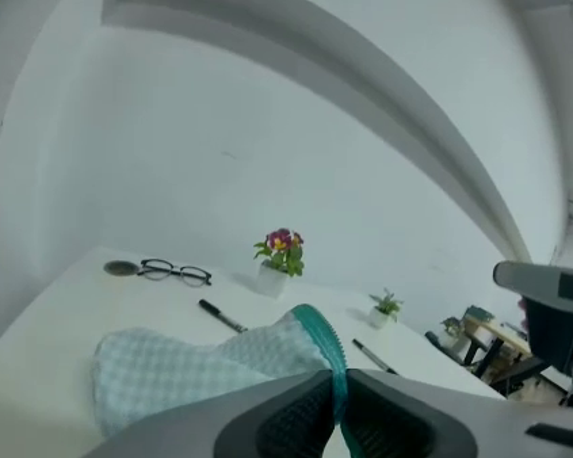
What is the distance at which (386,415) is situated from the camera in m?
0.051

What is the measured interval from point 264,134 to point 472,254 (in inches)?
55.64

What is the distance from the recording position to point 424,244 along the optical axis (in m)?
0.866

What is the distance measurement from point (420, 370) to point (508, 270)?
1.047 ft

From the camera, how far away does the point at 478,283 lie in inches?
44.53

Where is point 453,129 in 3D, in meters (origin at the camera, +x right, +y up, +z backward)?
(0.607, 0.425, -0.611)

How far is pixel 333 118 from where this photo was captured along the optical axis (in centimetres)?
65.6

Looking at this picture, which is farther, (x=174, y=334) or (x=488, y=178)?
(x=488, y=178)

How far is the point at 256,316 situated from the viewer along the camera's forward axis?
360 millimetres

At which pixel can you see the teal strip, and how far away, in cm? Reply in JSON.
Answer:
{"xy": [337, 385], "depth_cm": 8.2}

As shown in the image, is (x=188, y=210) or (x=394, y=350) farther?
(x=188, y=210)

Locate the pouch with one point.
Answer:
(176, 362)

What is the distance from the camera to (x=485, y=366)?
3.140ft

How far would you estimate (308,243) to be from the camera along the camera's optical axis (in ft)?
2.344

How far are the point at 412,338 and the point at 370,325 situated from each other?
13.8 centimetres

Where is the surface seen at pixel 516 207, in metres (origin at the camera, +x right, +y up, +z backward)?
(1.473, 0.233, -0.838)

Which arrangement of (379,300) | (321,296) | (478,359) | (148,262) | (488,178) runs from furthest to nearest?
(478,359)
(488,178)
(321,296)
(379,300)
(148,262)

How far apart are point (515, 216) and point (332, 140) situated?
1.358 m

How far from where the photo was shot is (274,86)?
1.952ft
